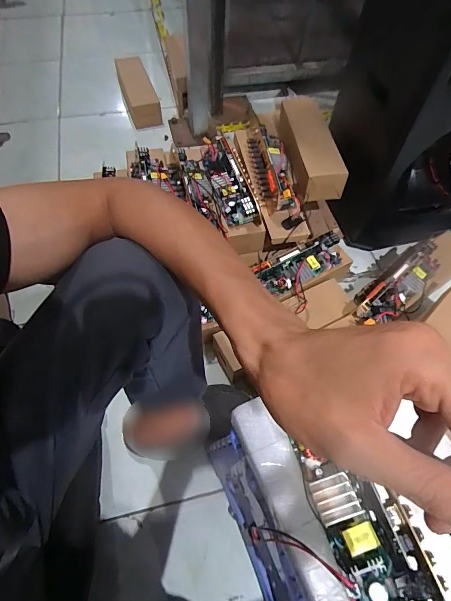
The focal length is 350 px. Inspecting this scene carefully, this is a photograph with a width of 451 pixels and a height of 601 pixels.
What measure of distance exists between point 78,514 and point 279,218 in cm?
68.4

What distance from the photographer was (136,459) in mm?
661

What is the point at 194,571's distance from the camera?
57.9cm

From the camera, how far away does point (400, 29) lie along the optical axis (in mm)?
712

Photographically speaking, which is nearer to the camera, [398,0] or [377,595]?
[377,595]

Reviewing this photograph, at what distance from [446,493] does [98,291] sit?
24.0 cm

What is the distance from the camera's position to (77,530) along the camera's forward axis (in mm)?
583

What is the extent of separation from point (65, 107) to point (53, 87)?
111mm

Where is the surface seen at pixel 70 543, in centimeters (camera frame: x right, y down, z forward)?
(-25.0, 39.2, 56.8)

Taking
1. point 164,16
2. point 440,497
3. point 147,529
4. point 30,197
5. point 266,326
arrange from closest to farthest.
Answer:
point 440,497
point 266,326
point 30,197
point 147,529
point 164,16

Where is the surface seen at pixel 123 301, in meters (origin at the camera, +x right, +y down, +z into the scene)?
(-0.079, 0.001, 0.274)

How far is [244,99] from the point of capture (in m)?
1.176

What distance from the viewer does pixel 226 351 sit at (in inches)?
26.95

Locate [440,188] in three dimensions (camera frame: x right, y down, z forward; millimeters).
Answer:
(533, -277, 872)

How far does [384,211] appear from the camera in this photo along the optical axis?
0.869 m

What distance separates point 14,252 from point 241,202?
21.50 inches

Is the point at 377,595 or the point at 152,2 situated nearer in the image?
the point at 377,595

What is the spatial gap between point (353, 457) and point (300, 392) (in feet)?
0.112

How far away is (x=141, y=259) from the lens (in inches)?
11.50

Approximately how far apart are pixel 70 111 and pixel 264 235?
853 mm

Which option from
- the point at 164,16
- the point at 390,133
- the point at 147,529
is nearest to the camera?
the point at 147,529

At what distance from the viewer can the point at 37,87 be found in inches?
47.53

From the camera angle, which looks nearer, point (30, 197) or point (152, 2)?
point (30, 197)
